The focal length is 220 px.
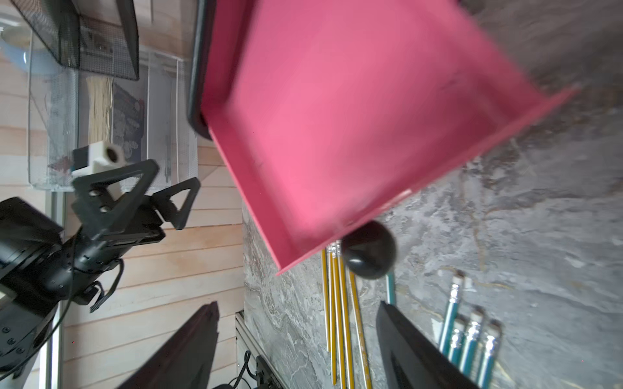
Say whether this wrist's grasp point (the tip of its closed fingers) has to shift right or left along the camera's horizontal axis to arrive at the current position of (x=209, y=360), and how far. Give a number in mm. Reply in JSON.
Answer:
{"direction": "left", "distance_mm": 34}

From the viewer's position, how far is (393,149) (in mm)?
118

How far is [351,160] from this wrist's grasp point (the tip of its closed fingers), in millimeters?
87

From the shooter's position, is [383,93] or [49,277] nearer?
[383,93]

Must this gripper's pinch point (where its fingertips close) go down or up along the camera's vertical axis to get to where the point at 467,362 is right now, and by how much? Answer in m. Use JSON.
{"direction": "down", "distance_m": 0.073}

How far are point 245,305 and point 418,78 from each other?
69.4cm

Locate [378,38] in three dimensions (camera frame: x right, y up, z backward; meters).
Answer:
(0.039, 0.069, -0.105)

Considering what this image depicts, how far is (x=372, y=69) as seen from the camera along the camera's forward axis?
11.2 centimetres

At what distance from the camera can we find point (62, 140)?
48.1cm

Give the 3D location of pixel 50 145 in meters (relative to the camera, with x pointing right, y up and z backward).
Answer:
(-0.543, 0.095, -0.474)

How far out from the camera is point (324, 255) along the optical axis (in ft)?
1.079

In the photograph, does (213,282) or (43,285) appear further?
(213,282)

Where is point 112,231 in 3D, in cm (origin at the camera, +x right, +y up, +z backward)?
(-19.6, -3.9, -22.9)

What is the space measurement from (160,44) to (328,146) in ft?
2.248

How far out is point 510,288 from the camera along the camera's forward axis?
0.150 metres

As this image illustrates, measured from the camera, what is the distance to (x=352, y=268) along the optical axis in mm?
118

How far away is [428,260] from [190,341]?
201 millimetres

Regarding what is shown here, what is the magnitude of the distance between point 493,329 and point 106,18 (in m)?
0.790

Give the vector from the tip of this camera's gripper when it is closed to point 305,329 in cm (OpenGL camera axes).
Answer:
(1.1, -17.1, -28.0)

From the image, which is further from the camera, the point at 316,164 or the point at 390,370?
the point at 316,164

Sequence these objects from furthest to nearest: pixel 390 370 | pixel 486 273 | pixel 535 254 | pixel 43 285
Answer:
pixel 43 285
pixel 486 273
pixel 535 254
pixel 390 370

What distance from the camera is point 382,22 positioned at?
10.2cm

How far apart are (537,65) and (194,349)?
23.4 centimetres

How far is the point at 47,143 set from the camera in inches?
18.65

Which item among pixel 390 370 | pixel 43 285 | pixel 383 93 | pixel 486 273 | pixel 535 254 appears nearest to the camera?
pixel 390 370

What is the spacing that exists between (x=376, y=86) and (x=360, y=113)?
0.052 ft

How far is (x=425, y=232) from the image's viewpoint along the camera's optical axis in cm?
20.1
